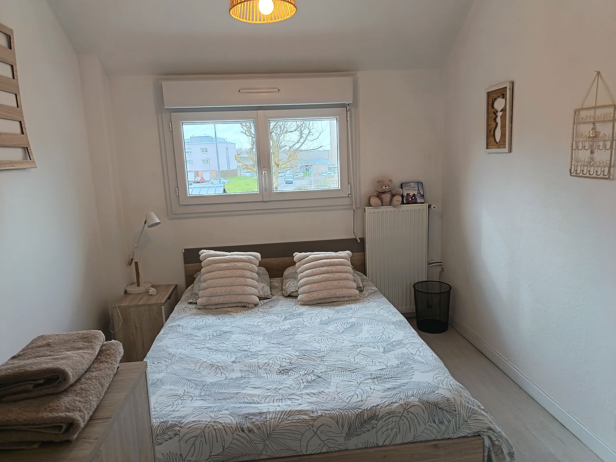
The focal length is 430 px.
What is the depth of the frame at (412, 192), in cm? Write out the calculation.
Edges: (401, 195), (424, 195)
Actual size ≈ 18.6 cm
Size in the image = 424 − 401 = 23 px
Distance from the camera = focal length × actual size ÷ size in the image = 430 × 18.6 ÷ 23 = 347.7 cm
